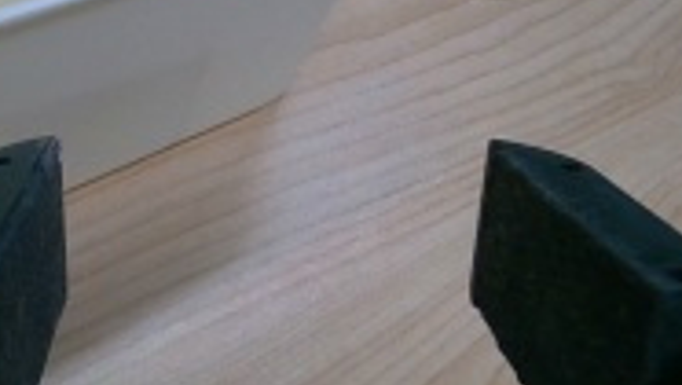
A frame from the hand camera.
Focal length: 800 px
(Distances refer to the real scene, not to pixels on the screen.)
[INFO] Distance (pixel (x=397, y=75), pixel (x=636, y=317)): 7.5 in
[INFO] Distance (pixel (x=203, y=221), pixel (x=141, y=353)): 1.6 in
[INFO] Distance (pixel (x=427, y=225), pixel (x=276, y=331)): 2.3 in
